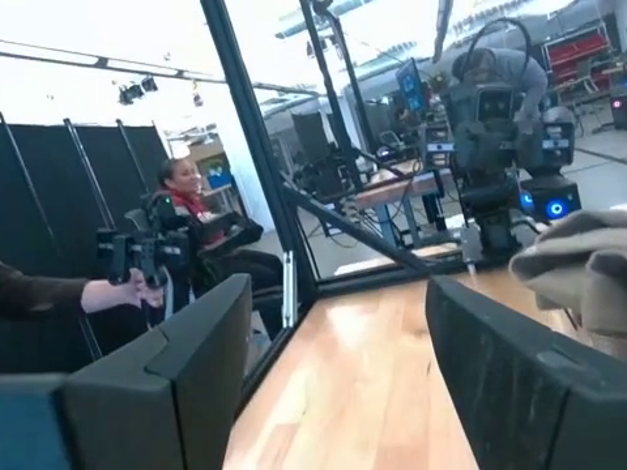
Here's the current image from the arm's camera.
(1) Compute the depth of the spot at pixel 372,270 in camera coordinates. Measure in feet.
Solution: 2.8 ft
(2) For my depth test, please say which of the spot at pixel 163,73 and the spot at pixel 562,51 is the farther object.
Solution: The spot at pixel 562,51
(3) Give me the range from the camera to the spot at pixel 149,30. Measure in feet.
Solution: 13.3 ft
(4) Distance of the spot at pixel 430,251 from the lens? Measure in feet.
Solution: 3.0 ft
(5) Estimate the true distance between the spot at pixel 430,251 and the spot at pixel 562,51. Measure in feet.
Solution: 17.0 ft
(6) How far do you reckon the spot at pixel 149,30 is from the spot at pixel 372,270? Measure in feet.
Solution: 13.8 ft
(7) What's the depth of the spot at pixel 35,252 in this frame? Measure in feet.
Solution: 7.0 ft
(8) Could you check if the spot at pixel 59,358 is closer to the camera than 10 ft?
Solution: Yes
